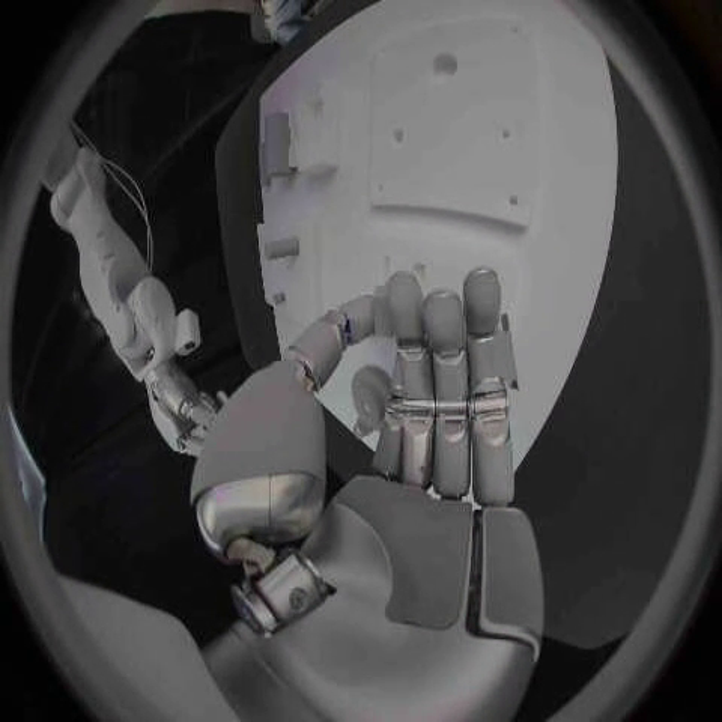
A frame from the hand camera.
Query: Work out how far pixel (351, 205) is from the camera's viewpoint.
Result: 158 mm.
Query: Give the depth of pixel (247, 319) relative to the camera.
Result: 464 mm.
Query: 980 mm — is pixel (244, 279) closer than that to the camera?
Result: Yes.
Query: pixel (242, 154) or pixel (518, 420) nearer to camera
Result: Pixel (518, 420).
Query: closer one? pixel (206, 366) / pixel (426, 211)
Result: Pixel (426, 211).
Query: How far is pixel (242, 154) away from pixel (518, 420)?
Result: 500 mm.
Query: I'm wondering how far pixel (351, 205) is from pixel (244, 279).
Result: 353 mm.
